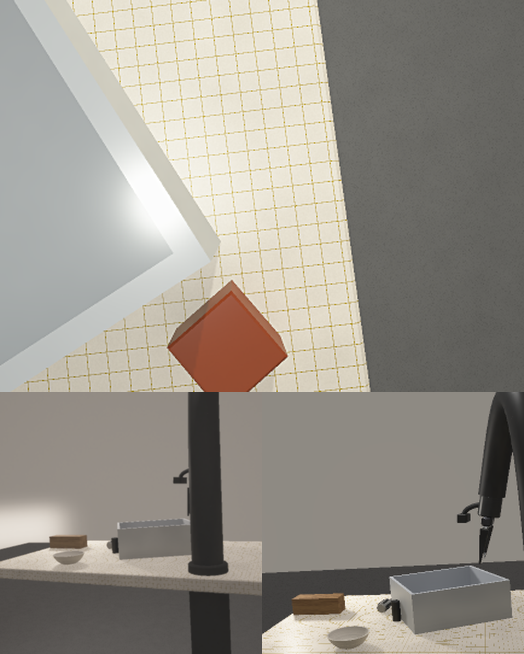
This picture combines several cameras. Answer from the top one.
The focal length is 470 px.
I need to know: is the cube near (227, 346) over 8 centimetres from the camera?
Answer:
Yes
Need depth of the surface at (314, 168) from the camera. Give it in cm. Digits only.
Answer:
21.0
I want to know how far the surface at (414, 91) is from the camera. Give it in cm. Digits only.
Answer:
96.3
